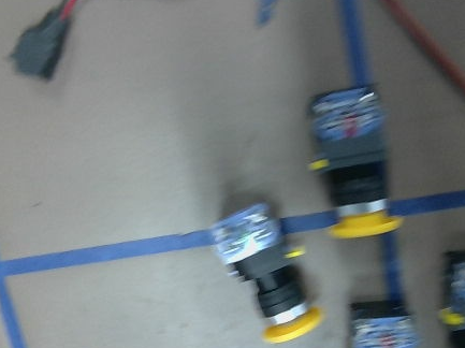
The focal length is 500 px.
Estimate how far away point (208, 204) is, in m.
0.30
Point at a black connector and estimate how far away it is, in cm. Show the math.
Position in the image: (37, 52)
Edge pixels: (28, 74), (54, 10)
Size in pixels = √((54 - 28)² + (74 - 10)²) = 69 px
Real size ≈ 4.0 cm
Distance = focal length · real size / size in pixels = 500 · 4.0 / 69 = 29.0 cm
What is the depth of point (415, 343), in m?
0.28
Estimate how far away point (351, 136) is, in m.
0.26
